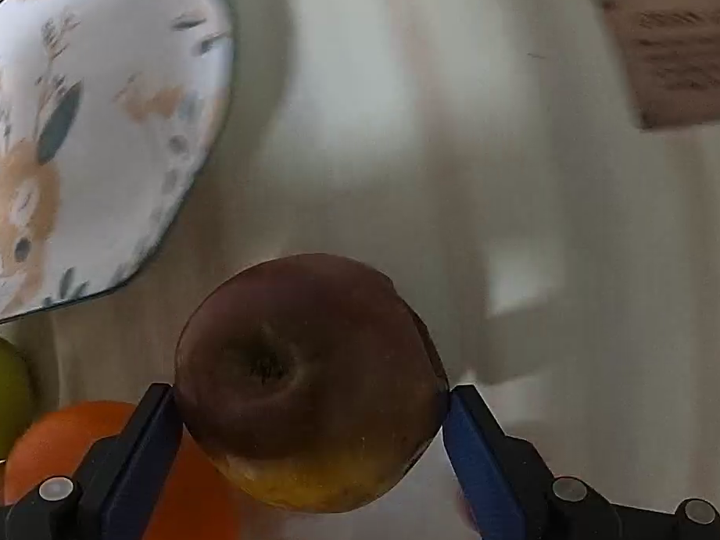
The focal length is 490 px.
> Is the oval flowered plate at pixel (51, 147) at a larger or smaller distance from the camera than the brownish apple at pixel (312, 384)? Say farther or closer.
Farther.
> As seen in the frame, should the oval flowered plate at pixel (51, 147) be carried up or down to reach the brownish apple at pixel (312, 384)?
Down.
> Which horizontal direction does the brownish apple at pixel (312, 384) take toward the oval flowered plate at pixel (51, 147) in this image, right or left?
Left.
> If the gripper fingers can only open to 0.9 in, is the brownish apple at pixel (312, 384) too wide to fit between them? Write 1 for yes and 0 for no.
1
